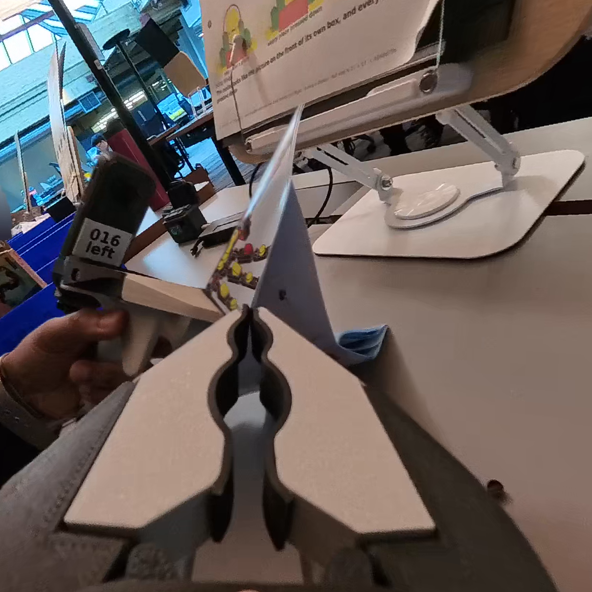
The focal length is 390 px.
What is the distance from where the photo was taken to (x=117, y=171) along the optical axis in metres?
0.283

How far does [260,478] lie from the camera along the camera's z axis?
24.5 cm

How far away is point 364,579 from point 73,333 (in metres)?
0.241

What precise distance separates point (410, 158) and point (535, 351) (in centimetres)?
41.5

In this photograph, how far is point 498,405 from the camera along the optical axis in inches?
8.87

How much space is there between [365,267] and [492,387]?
195 millimetres

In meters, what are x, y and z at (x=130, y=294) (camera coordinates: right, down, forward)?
(-0.093, 0.000, 0.210)

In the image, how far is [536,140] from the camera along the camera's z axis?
469 millimetres

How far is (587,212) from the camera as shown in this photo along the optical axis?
33.4 centimetres

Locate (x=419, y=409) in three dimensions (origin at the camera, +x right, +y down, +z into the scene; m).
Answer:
(0.073, 0.070, 0.244)

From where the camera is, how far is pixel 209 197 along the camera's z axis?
1029 millimetres

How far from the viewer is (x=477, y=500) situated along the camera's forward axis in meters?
0.069

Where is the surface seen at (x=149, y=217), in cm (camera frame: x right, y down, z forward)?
(-39.3, -20.1, 103.2)

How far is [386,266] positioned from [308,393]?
31.7 centimetres

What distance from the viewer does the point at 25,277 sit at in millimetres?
602

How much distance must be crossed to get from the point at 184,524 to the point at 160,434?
0.064ft

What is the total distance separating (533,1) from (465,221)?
177 millimetres

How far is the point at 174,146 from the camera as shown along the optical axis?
4136 millimetres
